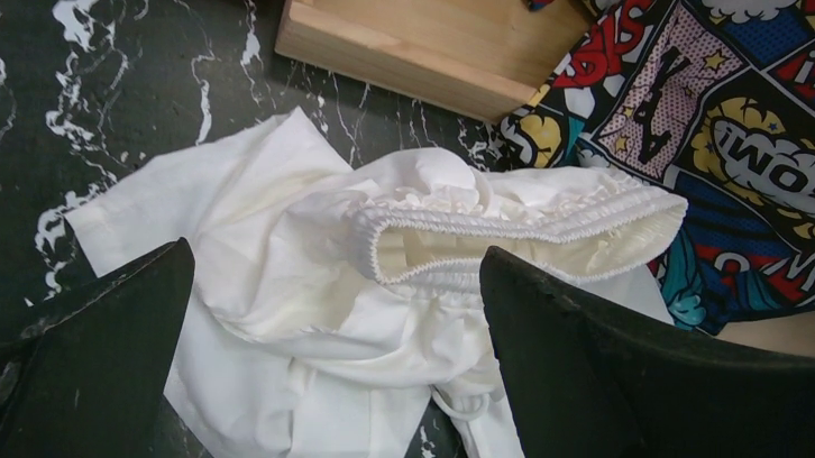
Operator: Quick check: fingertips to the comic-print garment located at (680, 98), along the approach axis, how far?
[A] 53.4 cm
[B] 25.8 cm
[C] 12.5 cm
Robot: [B] 25.8 cm
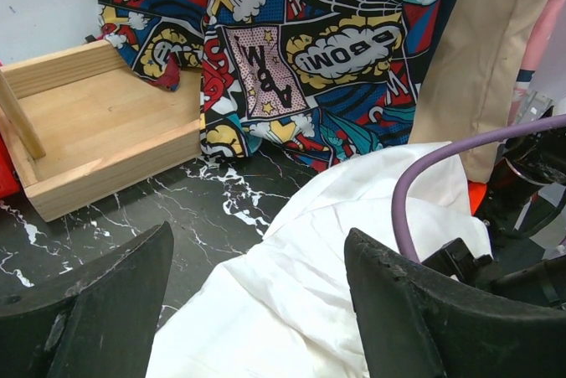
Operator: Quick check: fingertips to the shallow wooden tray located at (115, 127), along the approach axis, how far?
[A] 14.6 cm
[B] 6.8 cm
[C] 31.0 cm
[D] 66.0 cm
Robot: [C] 31.0 cm
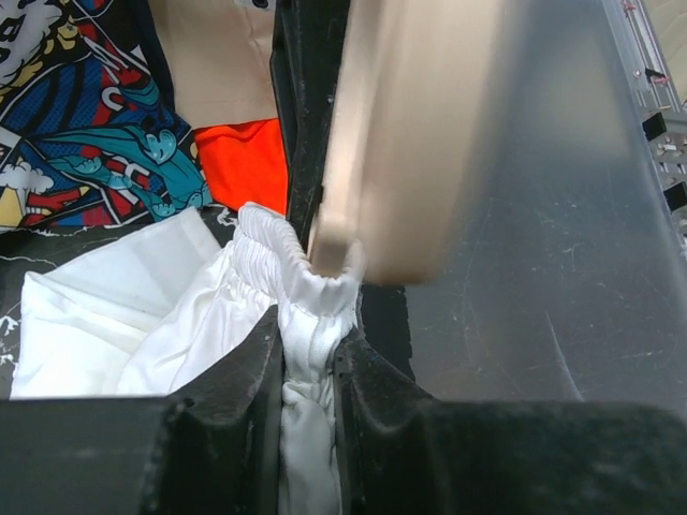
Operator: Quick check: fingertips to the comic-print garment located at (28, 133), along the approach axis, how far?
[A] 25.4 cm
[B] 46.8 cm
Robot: [A] 25.4 cm
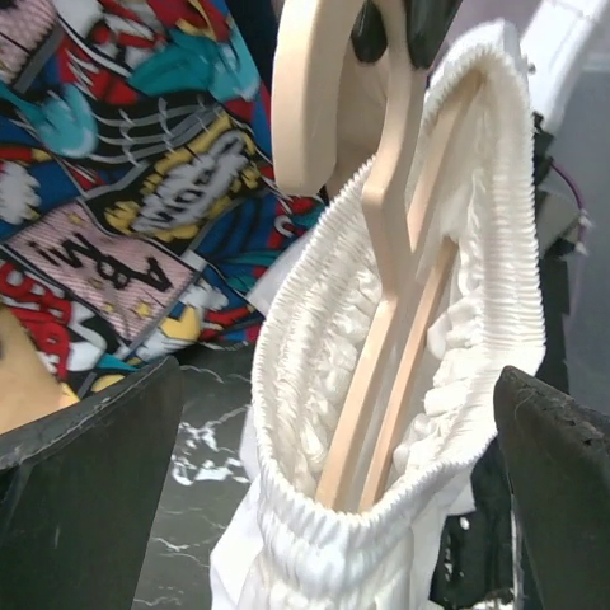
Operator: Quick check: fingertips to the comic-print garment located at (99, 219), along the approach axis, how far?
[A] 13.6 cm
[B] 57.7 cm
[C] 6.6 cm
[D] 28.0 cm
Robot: [D] 28.0 cm
